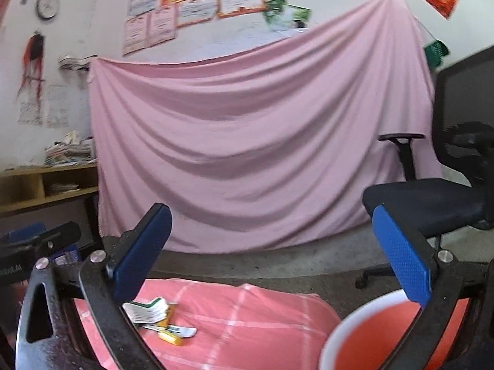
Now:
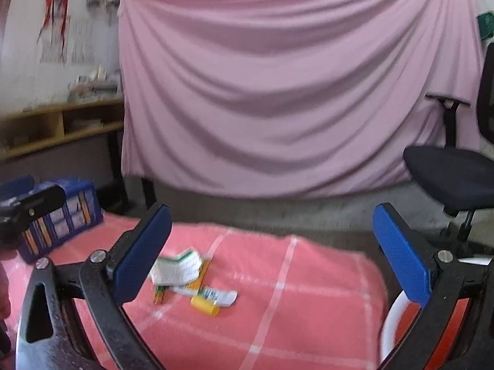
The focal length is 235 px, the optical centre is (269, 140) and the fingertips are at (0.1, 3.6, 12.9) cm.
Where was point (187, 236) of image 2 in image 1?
[156, 288]
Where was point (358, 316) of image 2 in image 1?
[297, 344]
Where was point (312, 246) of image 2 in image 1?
[261, 292]
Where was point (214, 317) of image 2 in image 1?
[177, 345]
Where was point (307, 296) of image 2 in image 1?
[253, 329]
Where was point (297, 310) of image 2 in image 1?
[244, 340]
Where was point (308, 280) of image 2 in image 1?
[256, 317]
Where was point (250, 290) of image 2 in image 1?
[206, 326]
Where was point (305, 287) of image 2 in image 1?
[253, 323]
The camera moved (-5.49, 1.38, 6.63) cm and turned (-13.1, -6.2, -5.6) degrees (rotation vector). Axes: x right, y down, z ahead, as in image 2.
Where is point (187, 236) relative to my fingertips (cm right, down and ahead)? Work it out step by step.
Same point in image 1: (156, 288)
Lens distortion: too large to triangulate
Depth ≈ 31.9 cm
Right of the camera ≈ -12.5 cm
Down from the camera ≈ 14.6 cm
From the fingertips = (right, down, depth) - fingertips = (-12.5, 14.6, 31.9) - (0.1, 3.6, 12.9) = (-12.6, 11.0, 19.0) cm
If I closed now, would that point be between the fingertips? no
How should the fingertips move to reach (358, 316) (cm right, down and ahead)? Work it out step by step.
Same point in image 1: (297, 344)
Lens distortion: too large to triangulate
Depth ≈ 17.4 cm
Right of the camera ≈ 9.0 cm
Down from the camera ≈ 17.9 cm
From the fingertips = (right, down, depth) - fingertips = (9.0, 17.9, 17.4) - (0.1, 3.6, 12.9) = (8.9, 14.3, 4.5) cm
If I closed now, would that point be between the fingertips? no
